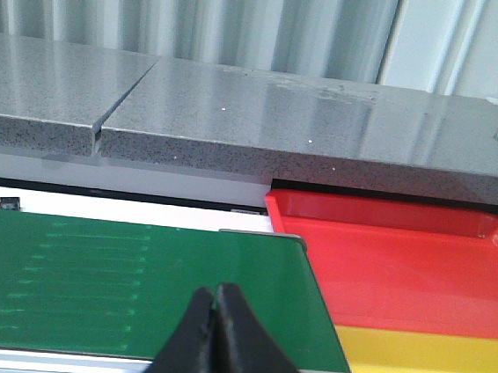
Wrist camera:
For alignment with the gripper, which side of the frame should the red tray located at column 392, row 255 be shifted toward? left
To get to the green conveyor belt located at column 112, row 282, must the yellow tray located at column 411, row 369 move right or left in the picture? left
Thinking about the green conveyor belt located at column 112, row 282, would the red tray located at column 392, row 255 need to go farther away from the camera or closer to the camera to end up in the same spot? closer
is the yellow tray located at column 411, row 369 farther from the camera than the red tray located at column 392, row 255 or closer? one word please closer
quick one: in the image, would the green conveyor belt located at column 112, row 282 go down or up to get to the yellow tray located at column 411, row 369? down
